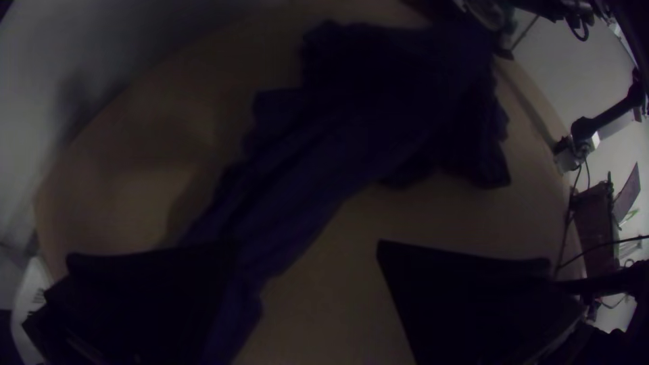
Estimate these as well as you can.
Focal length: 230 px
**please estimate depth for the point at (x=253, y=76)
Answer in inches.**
~11 in

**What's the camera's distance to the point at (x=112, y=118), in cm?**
~25 cm

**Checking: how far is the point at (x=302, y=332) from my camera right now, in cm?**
~19 cm

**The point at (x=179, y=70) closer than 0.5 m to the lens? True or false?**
true

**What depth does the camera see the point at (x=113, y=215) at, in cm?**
~21 cm

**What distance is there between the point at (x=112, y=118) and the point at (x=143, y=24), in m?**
~0.22 m

